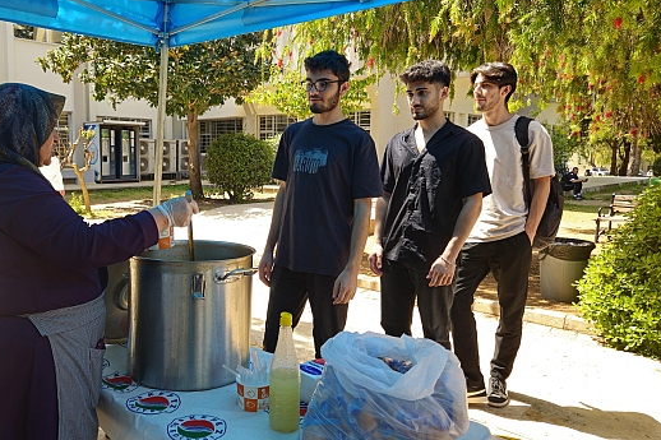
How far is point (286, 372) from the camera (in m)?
1.635
